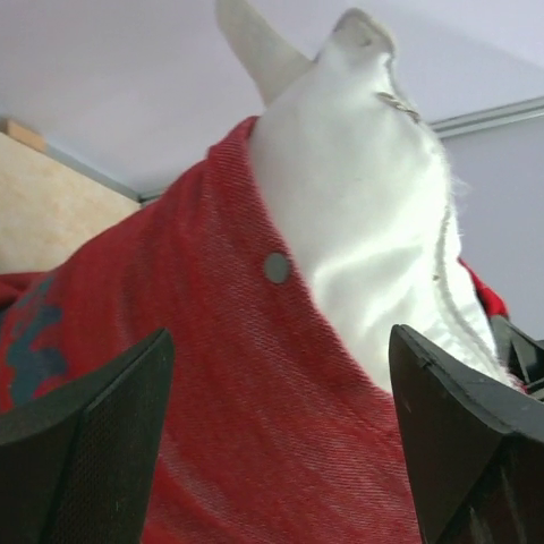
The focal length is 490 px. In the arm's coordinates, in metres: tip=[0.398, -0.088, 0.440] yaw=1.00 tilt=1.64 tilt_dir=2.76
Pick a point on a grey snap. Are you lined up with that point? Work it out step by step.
Grey snap: at (278, 263)
Spot straight below the gripper: left of the picture
Error right in the picture ≈ 0.016 m
Error up in the picture ≈ 0.060 m
Picture right, in the arm's axes = (cos(yaw), sin(yaw)) = (cos(1.00), sin(1.00)) = (0.540, 0.841)
Picture up, in the arm's axes = (-sin(yaw), cos(yaw)) = (-0.841, 0.540)
Move = error right × picture right + error up × picture up = 0.016 × (0.540, 0.841) + 0.060 × (-0.841, 0.540) = (-0.042, 0.046) m
New position = tip + move = (0.398, -0.088) + (-0.042, 0.046) = (0.356, -0.042) m
Distance to move = √((-0.042)² + 0.046²) = 0.062 m
Lined up (within 0.02 m)? 0.062 ≥ 0.02, so no
